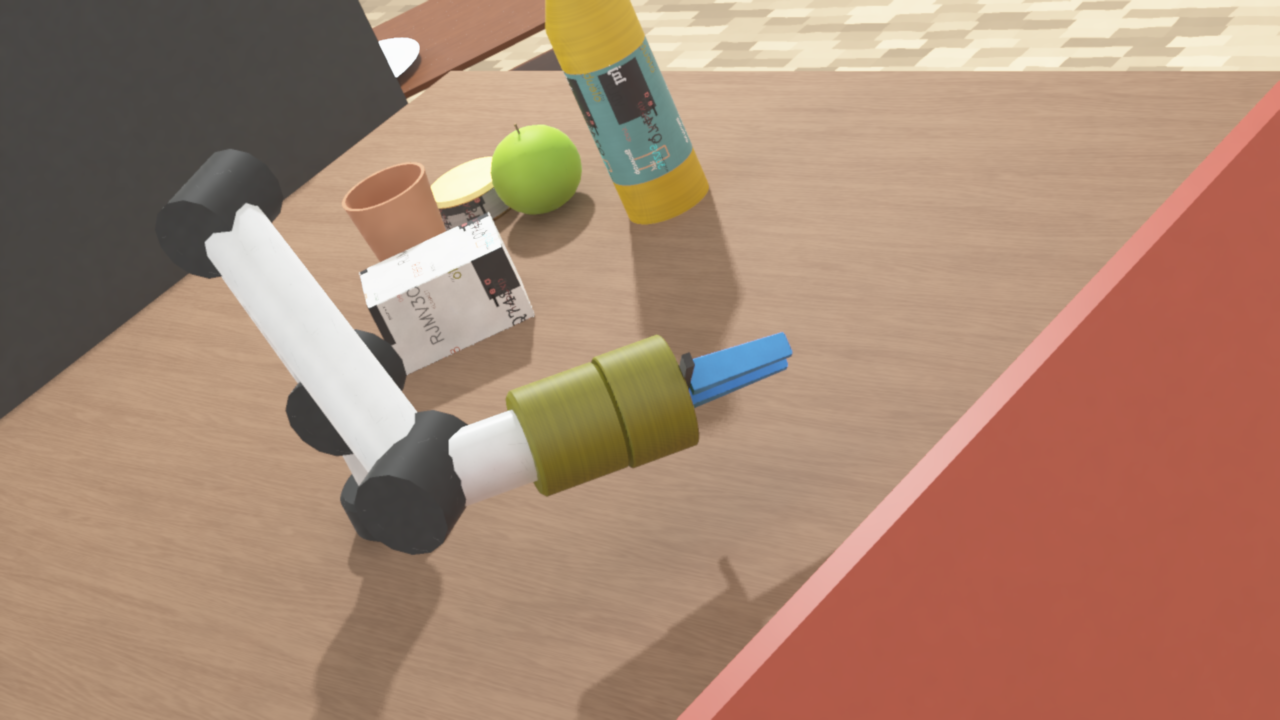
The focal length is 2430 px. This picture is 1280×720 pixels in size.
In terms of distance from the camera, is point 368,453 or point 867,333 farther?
point 867,333

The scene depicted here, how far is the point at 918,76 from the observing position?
214.2cm

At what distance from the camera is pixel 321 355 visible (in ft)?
5.300

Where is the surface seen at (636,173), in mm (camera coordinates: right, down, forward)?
(-3, -159, 2073)

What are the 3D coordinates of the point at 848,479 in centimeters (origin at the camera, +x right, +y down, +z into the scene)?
(14.0, 8.0, 163.3)

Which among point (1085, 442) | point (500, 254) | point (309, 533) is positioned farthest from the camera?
point (500, 254)

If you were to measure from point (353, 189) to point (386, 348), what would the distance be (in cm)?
38.7

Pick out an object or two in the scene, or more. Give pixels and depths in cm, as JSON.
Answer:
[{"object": "box", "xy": [446, 294], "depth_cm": 201.0}]

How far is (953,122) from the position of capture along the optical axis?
203.6cm

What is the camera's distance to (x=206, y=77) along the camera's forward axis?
2559 millimetres

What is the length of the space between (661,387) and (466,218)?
69.7 centimetres

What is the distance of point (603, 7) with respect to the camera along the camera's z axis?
2.010 meters

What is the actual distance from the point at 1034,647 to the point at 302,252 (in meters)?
1.118

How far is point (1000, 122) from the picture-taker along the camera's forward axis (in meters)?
2.001

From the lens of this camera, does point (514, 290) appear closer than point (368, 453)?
No

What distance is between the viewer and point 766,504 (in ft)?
5.403

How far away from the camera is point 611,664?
1558 mm

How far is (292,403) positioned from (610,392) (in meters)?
0.303
